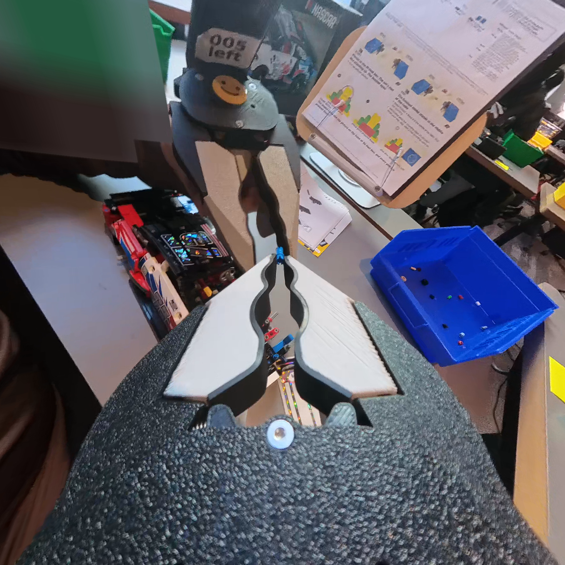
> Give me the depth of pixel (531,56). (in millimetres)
433
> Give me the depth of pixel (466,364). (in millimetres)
417
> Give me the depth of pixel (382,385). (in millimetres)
66
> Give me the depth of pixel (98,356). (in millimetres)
237
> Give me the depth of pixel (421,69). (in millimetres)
469
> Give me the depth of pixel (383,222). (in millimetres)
598
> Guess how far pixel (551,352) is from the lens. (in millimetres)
386
